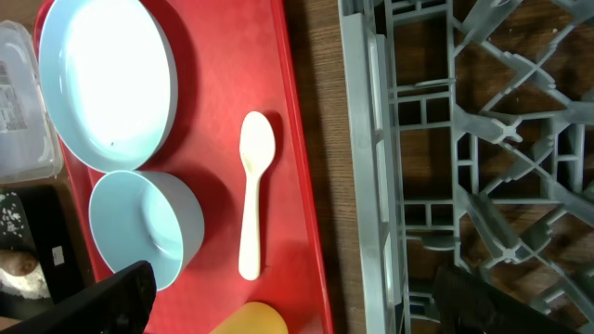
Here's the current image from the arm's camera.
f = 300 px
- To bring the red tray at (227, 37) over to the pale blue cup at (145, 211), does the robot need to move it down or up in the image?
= down
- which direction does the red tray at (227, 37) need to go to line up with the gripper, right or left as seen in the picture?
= right
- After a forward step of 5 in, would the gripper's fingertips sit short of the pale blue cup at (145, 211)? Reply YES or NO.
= YES
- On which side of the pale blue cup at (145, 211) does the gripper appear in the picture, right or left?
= right
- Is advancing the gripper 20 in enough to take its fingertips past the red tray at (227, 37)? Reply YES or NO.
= YES
